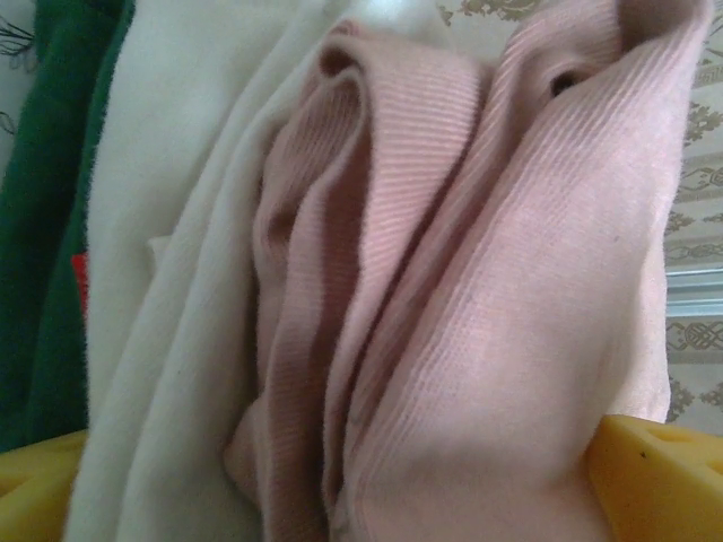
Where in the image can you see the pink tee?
[475, 282]

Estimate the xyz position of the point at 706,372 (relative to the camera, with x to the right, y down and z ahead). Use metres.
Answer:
(0.375, 0.111, 0.478)

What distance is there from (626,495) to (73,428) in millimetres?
112

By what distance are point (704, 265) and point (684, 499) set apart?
20.10 inches

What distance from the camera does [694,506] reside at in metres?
0.07

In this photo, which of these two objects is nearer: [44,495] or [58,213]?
[44,495]

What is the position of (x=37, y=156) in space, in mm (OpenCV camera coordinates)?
(-74, -26, 99)

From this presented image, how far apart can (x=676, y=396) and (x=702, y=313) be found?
0.10 meters

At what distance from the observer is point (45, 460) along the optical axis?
0.239ft

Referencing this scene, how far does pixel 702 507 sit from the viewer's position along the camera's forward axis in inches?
2.54

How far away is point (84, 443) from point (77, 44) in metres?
0.10

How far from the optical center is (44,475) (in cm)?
6.8

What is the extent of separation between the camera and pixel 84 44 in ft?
0.36

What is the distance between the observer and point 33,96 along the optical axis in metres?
0.10

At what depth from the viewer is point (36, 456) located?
74 millimetres

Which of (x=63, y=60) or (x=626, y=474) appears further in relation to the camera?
(x=63, y=60)

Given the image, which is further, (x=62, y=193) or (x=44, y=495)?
(x=62, y=193)

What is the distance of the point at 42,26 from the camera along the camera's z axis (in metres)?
0.10
